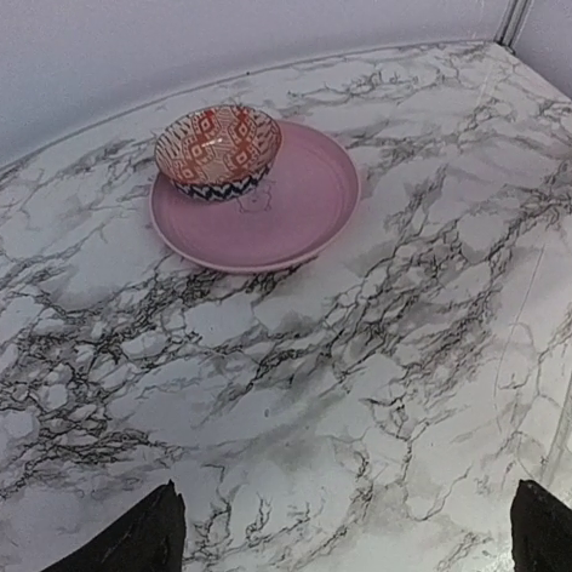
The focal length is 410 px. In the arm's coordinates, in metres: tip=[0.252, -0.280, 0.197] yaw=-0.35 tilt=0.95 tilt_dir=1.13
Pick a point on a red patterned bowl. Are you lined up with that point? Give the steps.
Red patterned bowl: at (216, 152)
Where the gripper would land if it went straight down: (313, 510)
Offset right in the image ~ -0.111 m
Offset up in the image ~ 0.322 m
Image right, in the arm's axes = (cos(yaw), sin(yaw)) = (cos(-0.35), sin(-0.35)) = (0.939, -0.343)
Image up, in the arm's axes = (-sin(yaw), cos(yaw)) = (0.343, 0.939)
Move = offset right * image right + offset up * image up = -0.111 * (0.939, -0.343) + 0.322 * (0.343, 0.939) = (0.006, 0.340) m
Goal = tip + move = (0.252, -0.280) + (0.006, 0.340) = (0.258, 0.060) m
Length of the move = sqrt(0.006**2 + 0.340**2) = 0.340 m
Lined up (within 0.02 m)? 0.340 >= 0.02, so no
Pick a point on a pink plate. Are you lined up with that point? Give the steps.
Pink plate: at (278, 227)
Where the gripper would land if it went straight down: (313, 510)
Offset right in the image ~ -0.039 m
Offset up in the image ~ 0.238 m
Image right, in the arm's axes = (cos(yaw), sin(yaw)) = (cos(-0.35), sin(-0.35)) = (0.939, -0.343)
Image up, in the arm's axes = (-sin(yaw), cos(yaw)) = (0.343, 0.939)
Move = offset right * image right + offset up * image up = -0.039 * (0.939, -0.343) + 0.238 * (0.343, 0.939) = (0.045, 0.237) m
Goal = tip + move = (0.252, -0.280) + (0.045, 0.237) = (0.297, -0.043) m
Length of the move = sqrt(0.045**2 + 0.237**2) = 0.241 m
Lined up (within 0.02 m)? 0.241 >= 0.02, so no
